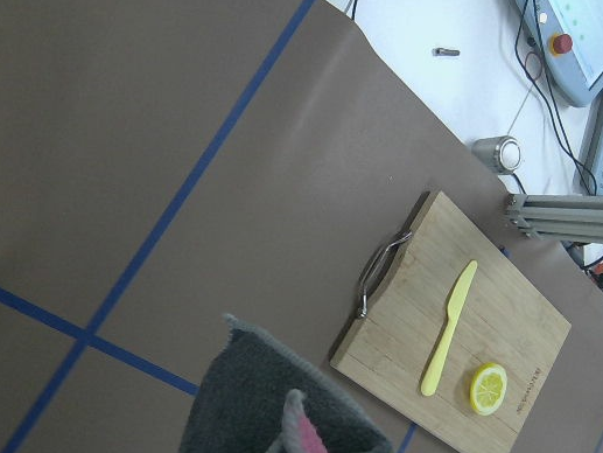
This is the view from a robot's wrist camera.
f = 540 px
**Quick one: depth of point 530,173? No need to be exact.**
As far as I can tell, point 530,173 is 88 cm from the camera.

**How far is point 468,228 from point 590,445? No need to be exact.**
Straight-line distance, point 468,228 to point 590,445: 47 cm.

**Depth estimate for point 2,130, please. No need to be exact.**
Seen from the camera, point 2,130 lies at a depth of 43 cm.

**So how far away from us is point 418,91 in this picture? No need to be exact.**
Seen from the camera, point 418,91 lies at a depth of 76 cm.

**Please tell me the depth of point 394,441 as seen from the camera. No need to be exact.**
The distance from the camera to point 394,441 is 64 cm.

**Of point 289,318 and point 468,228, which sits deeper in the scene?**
Between point 468,228 and point 289,318, the one that lies farther from the camera is point 468,228.

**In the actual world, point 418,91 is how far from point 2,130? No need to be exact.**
In the real scene, point 418,91 and point 2,130 are separated by 53 cm, point to point.

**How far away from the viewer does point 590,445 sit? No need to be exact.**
From where the picture was taken, point 590,445 is about 84 cm away.

